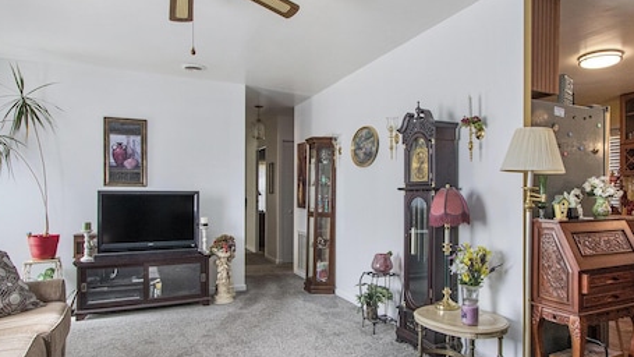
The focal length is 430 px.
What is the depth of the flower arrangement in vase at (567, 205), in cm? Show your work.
Edges: (575, 187), (575, 218)
Physical size ≈ 19.6 cm
Size in pixels = 218 - 187 = 31 px
Depth = focal length × physical size / size in pixels = 430 × 19.6 / 31 = 271.9 cm
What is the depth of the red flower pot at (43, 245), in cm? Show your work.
Edges: (27, 240), (59, 240)
Physical size ≈ 31.3 cm
Size in pixels = 59 - 27 = 32 px
Depth = focal length × physical size / size in pixels = 430 × 31.3 / 32 = 420.6 cm
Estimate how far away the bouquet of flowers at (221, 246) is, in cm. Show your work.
Edges: (209, 247), (236, 247)
Physical size ≈ 30.7 cm
Size in pixels = 236 - 209 = 27 px
Depth = focal length × physical size / size in pixels = 430 × 30.7 / 27 = 488.9 cm
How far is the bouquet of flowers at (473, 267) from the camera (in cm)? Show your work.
Edges: (451, 264), (502, 264)
Physical size ≈ 32.7 cm
Size in pixels = 502 - 451 = 51 px
Depth = focal length × physical size / size in pixels = 430 × 32.7 / 51 = 275.7 cm
